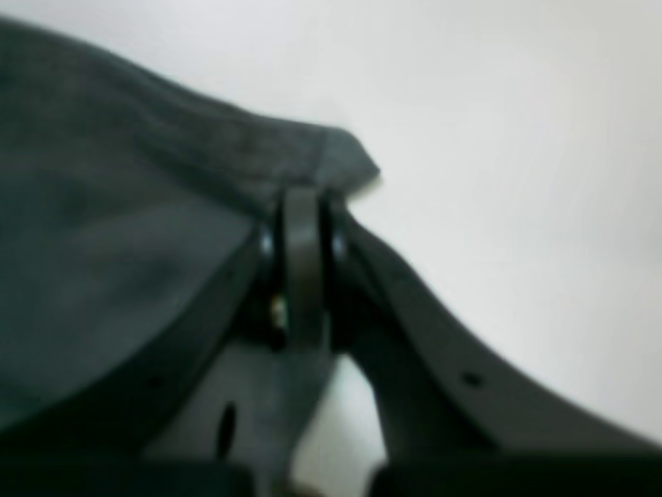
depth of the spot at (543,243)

The camera is 5.0 inches from the spot at (543,243).

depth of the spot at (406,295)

The camera is 3.1 inches from the spot at (406,295).

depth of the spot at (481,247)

The camera is 5.0 inches from the spot at (481,247).

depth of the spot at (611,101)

The camera is 4.7 inches from the spot at (611,101).

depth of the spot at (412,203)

The camera is 4.8 inches from the spot at (412,203).

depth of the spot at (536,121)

The camera is 4.7 inches from the spot at (536,121).

